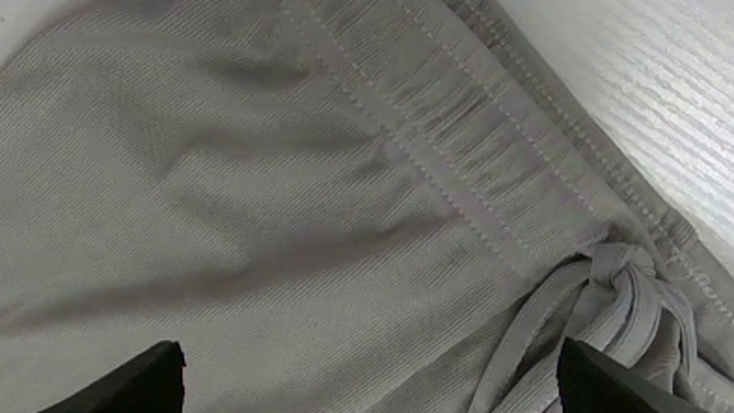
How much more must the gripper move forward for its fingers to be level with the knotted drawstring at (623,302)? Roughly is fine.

0.03 m

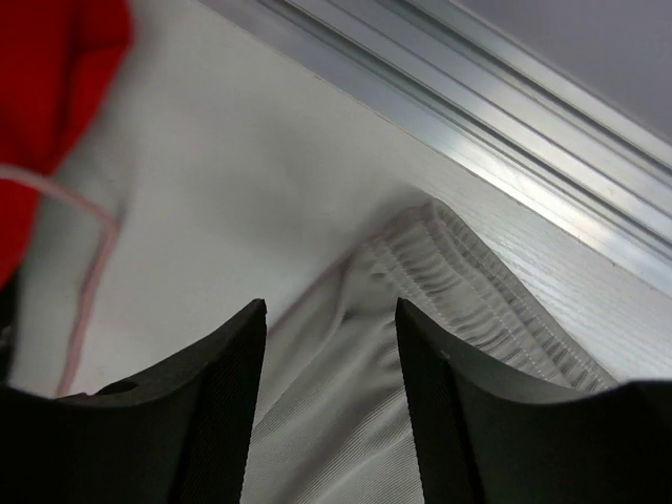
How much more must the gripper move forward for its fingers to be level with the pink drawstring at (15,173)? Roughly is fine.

0.02 m

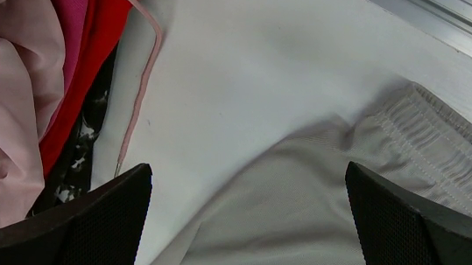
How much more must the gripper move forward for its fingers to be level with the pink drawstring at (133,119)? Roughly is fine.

0.13 m

